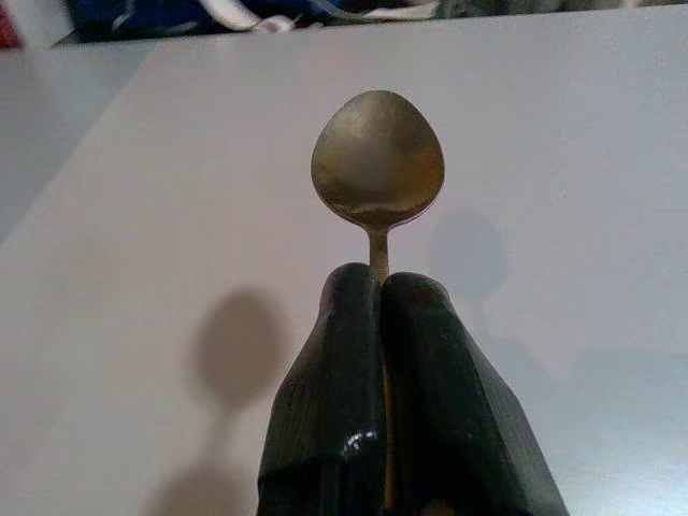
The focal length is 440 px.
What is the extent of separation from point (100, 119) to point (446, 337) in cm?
41.3

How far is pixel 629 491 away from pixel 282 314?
0.149m

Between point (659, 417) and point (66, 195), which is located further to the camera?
point (66, 195)

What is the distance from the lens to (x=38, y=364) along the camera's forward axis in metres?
0.191

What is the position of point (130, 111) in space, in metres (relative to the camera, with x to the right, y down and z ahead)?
(-0.198, -0.132, 0.396)

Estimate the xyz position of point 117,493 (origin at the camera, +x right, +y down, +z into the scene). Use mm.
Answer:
(-80, 83, 151)

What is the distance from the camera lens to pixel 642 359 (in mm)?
182

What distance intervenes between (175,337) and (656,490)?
0.194 metres

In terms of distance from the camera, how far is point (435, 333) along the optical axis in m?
0.072

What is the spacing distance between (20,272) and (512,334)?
25.6 centimetres

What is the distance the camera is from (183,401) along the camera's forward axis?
177 mm

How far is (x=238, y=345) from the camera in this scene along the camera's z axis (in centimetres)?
19.6

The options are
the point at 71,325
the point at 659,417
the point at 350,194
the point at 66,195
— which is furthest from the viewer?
the point at 66,195

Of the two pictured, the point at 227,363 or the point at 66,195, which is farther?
the point at 66,195

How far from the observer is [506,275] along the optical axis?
22.1 centimetres

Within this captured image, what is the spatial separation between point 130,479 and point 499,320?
0.529 ft

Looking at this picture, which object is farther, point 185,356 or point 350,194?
point 185,356

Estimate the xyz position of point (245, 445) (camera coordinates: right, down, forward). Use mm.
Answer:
(-39, 71, 164)

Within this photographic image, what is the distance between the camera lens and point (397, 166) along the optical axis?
0.430 ft

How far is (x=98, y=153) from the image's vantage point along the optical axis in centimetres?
33.7

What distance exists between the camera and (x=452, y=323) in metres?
0.075

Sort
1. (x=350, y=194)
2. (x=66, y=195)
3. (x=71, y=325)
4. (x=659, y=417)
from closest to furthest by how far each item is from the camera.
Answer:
(x=350, y=194), (x=659, y=417), (x=71, y=325), (x=66, y=195)
